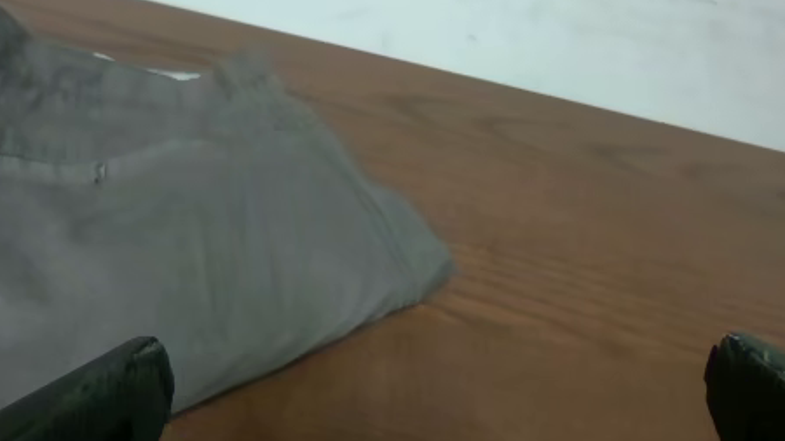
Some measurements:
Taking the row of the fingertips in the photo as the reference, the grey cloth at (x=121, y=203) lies above it.
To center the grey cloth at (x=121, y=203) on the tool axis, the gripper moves 170 mm to the left and 77 mm down.
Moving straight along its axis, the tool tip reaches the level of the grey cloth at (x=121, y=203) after 189 mm.
